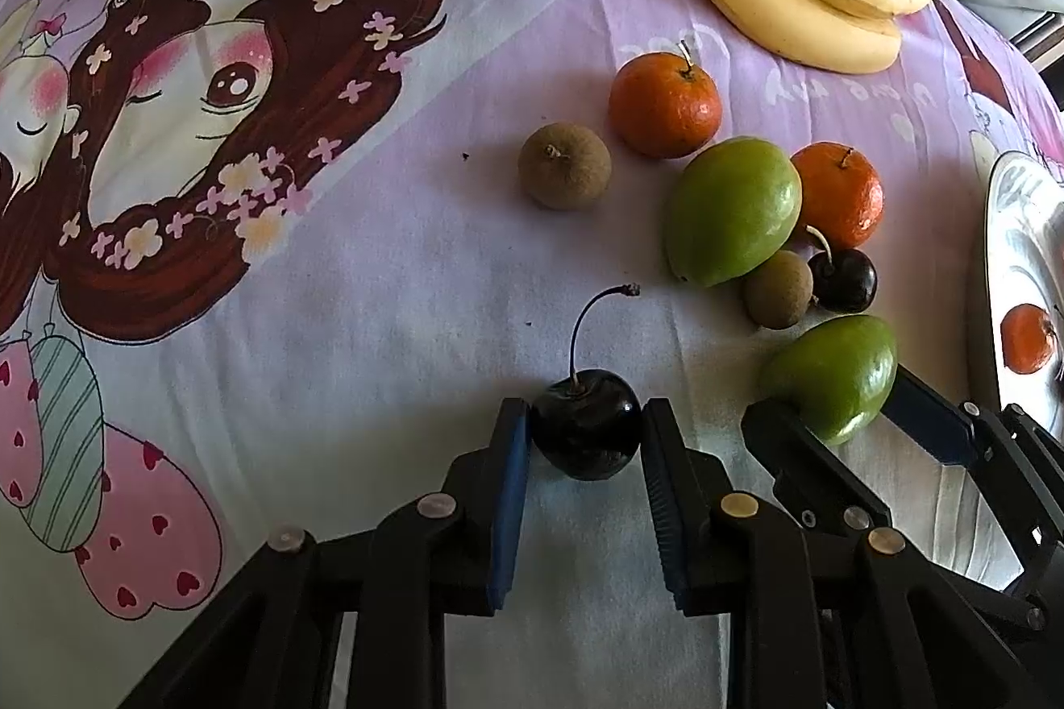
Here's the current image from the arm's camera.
Compare the true physical dimensions of the small brown fruit at (563,160) and the green mango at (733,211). Which is smaller?
[A] the small brown fruit
[B] the green mango
=> [A] the small brown fruit
Considering only the vertical axis of the image, is the small brown fruit at (563,160) down or up from the cartoon-print cloth at (249,269)?
[A] up
[B] down
=> [A] up
To bring the cartoon-print cloth at (249,269) to the small brown fruit at (563,160), should the robot move it toward the left or the right side of the image?
[A] right
[B] left
=> [A] right
For the green mango, the stationary target, which direction must the cartoon-print cloth at (249,269) be moved horizontally in the image?
[A] right
[B] left
=> [A] right
